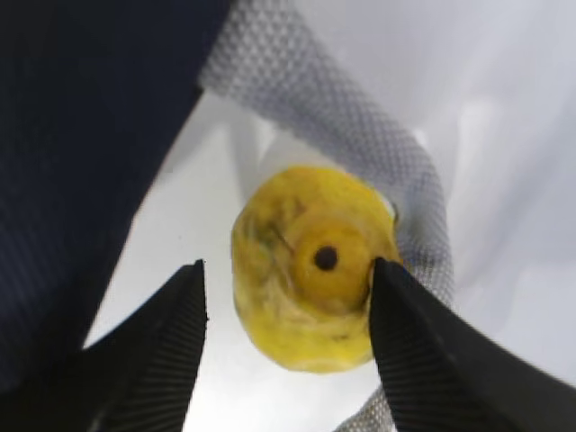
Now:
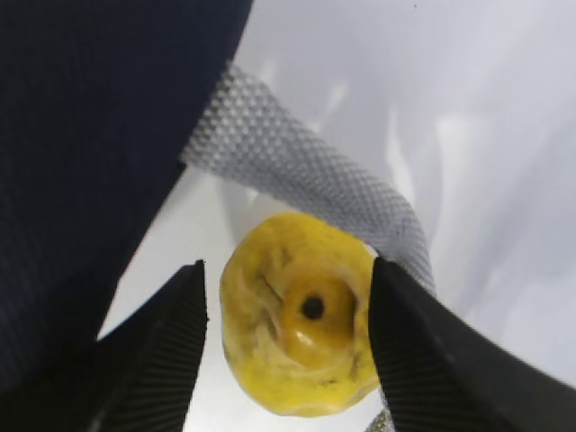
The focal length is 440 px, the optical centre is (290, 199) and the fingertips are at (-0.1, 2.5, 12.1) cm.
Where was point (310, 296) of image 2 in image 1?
[323, 247]
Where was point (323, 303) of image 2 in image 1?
[337, 254]
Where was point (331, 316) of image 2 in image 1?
[345, 268]
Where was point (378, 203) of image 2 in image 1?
[400, 153]
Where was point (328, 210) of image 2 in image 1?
[348, 155]
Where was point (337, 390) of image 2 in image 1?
[350, 346]
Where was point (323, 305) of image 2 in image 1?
[337, 256]
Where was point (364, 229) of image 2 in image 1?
[383, 180]
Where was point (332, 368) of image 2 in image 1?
[345, 323]
